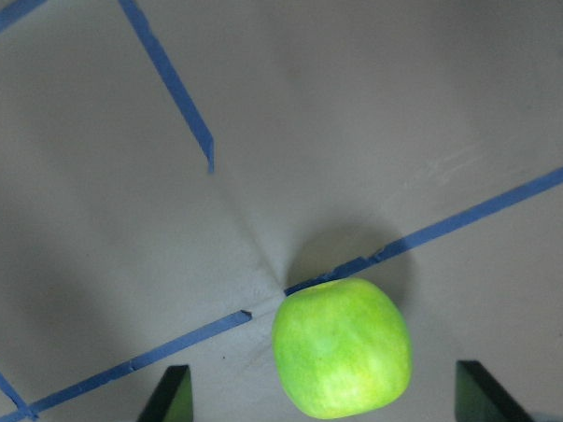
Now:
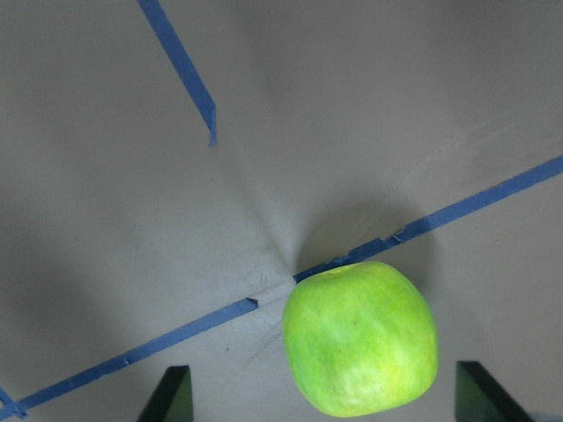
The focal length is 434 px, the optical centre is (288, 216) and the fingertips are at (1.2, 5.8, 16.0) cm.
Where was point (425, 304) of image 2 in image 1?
[399, 317]
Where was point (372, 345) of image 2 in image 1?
[348, 354]
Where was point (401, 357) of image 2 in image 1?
[375, 364]
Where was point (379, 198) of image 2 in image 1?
[361, 221]
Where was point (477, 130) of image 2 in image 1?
[448, 160]
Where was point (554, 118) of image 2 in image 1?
[516, 150]
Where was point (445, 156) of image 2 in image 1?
[420, 183]
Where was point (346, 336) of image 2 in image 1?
[326, 345]
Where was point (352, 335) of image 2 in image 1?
[331, 344]
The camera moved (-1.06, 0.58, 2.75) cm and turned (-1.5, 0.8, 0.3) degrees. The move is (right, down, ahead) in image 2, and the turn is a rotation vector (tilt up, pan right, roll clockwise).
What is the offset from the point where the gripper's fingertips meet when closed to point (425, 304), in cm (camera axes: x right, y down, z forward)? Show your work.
Same point in image 1: (399, 317)
Lens distortion: small
Without the rotation = (399, 317) rotated by (1.5, -0.8, -0.3) degrees = (392, 304)
Shift in x = 392 - 425 = -33 px
Pixels from centre = 392 - 288 = 104 px
Depth = (focal length * move right - pixels from centre * move ahead) / shift = (434 * (-1.06) - 104 * 2.75) / (-33) = (-460.04 - 286) / (-33) = -746.04 / (-33) = 22.6 cm
Right of the camera = (x - centre x) * depth / focal length = (425 - 288) * 22.6 / 434 = 7.1 cm
Down from the camera = (y - centre y) * depth / focal length = (304 - 216) * 22.6 / 434 = 4.6 cm
Offset = (right, down, depth) - fingertips = (7.1, 4.6, 22.6) - (1.2, 5.8, 16.0) = (5.9, -1.2, 6.6) cm
If I closed now, would that point be between the fingertips? no
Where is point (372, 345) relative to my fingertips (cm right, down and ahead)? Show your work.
Same point in image 1: (348, 354)
Lens distortion: small
Without the rotation = (348, 354) rotated by (1.5, -0.8, -0.3) degrees = (342, 341)
Shift in x = 342 - 372 = -30 px
Pixels from centre = 342 - 288 = 54 px
Depth = (focal length * move right - pixels from centre * move ahead) / shift = (434 * (-1.06) - 54 * 2.75) / (-30) = (-460.04 - 148.5) / (-30) = -608.54 / (-30) = 20.3 cm
Right of the camera = (x - centre x) * depth / focal length = (372 - 288) * 20.3 / 434 = 3.9 cm
Down from the camera = (y - centre y) * depth / focal length = (345 - 216) * 20.3 / 434 = 6.0 cm
Offset = (right, down, depth) - fingertips = (3.9, 6.0, 20.3) - (1.2, 5.8, 16.0) = (2.7, 0.2, 4.3) cm
If I closed now, would that point be between the fingertips? no
